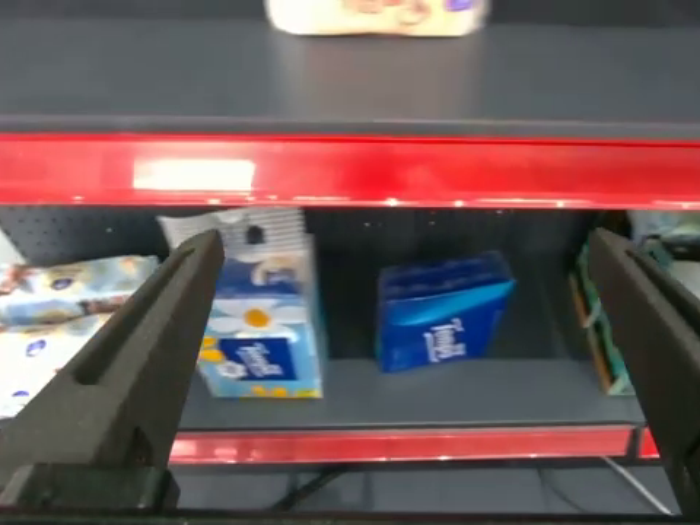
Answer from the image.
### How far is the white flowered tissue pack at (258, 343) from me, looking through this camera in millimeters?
509

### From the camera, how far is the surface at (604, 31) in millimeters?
346

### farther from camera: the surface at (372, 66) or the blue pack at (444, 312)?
blue pack at (444, 312)

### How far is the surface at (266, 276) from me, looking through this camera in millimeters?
473

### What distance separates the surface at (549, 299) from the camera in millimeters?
688

